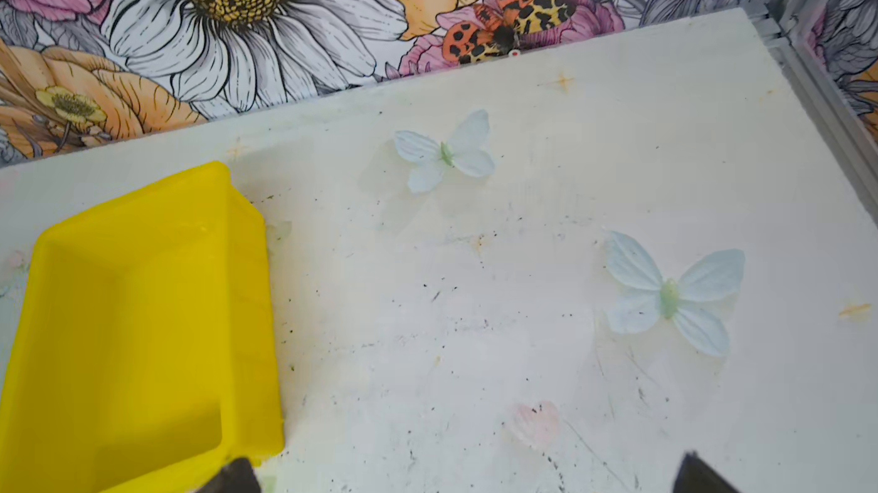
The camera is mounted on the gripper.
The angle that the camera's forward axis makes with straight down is 29°.
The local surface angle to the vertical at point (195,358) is 88°.
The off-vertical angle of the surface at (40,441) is 3°.
